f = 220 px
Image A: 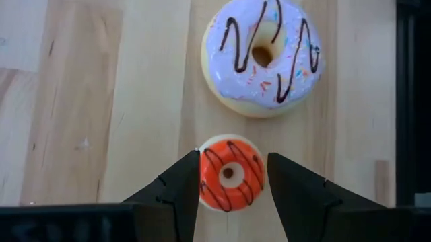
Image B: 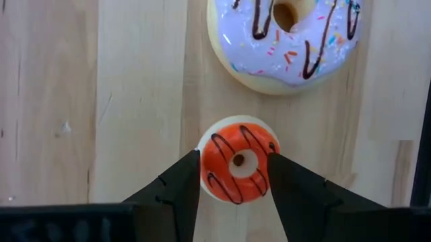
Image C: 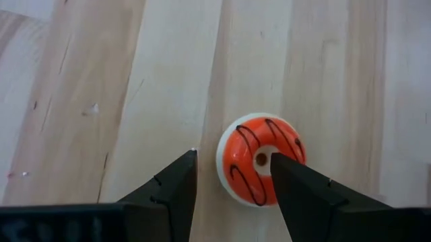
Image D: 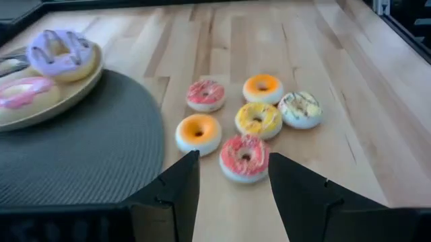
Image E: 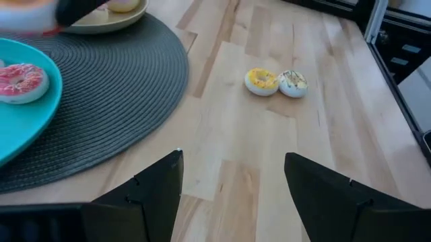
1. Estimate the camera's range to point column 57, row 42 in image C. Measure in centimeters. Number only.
10.9
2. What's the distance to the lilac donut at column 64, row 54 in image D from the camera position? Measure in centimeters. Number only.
30.6
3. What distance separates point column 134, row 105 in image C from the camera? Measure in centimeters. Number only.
11.5
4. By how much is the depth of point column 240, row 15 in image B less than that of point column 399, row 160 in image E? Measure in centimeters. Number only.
19.0
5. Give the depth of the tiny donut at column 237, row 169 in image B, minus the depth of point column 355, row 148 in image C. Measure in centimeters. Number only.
-2.8
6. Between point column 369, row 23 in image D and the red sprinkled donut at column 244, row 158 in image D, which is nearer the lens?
red sprinkled donut at column 244, row 158 in image D
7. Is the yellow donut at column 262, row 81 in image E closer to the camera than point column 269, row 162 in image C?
no
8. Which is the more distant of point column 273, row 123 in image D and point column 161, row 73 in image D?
point column 161, row 73 in image D
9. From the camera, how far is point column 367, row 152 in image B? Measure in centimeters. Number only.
15.8
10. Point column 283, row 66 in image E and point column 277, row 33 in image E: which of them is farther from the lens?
point column 277, row 33 in image E
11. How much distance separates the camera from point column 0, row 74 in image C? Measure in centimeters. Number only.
10.2
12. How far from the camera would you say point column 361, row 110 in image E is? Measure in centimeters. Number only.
33.6
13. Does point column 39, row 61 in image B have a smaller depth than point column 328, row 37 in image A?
yes
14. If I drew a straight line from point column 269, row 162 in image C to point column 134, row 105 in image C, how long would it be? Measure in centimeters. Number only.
7.7
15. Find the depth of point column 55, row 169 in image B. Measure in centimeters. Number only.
10.9
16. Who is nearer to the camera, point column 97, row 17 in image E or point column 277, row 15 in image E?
point column 97, row 17 in image E
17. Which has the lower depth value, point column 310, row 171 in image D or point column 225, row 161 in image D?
point column 310, row 171 in image D
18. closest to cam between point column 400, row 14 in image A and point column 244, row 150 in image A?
point column 244, row 150 in image A
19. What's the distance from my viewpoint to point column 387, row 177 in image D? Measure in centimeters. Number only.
19.5
